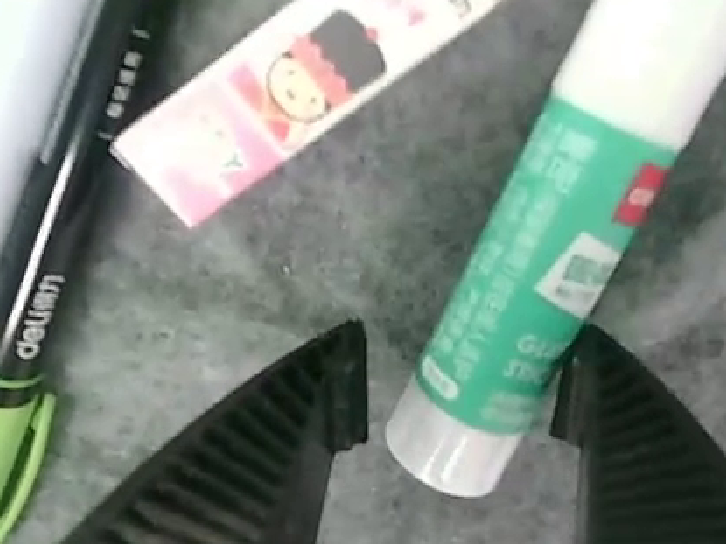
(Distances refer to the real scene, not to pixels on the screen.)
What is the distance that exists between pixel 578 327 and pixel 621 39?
0.134 feet

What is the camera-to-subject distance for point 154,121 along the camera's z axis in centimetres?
10.7

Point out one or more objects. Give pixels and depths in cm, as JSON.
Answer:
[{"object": "glue stick", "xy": [572, 210], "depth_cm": 10.3}]

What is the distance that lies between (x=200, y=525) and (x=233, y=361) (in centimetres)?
4.7

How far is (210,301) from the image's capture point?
13.1 centimetres

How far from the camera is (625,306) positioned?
127 millimetres

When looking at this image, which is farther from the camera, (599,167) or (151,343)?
(151,343)

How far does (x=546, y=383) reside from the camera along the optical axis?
11.6cm

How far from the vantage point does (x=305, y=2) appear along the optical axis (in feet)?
0.33

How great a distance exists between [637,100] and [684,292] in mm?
42

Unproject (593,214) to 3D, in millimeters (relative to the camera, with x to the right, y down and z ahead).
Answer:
(31, -8, 103)

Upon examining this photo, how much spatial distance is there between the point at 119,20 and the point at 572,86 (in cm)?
6.1

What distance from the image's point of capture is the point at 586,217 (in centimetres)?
10.3

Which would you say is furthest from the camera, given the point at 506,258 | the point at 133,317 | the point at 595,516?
the point at 133,317

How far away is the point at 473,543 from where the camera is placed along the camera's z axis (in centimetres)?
14.6

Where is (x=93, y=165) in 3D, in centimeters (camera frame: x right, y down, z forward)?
(-3.9, -1.5, 11.7)

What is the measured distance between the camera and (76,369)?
138mm

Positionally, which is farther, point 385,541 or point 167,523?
point 385,541
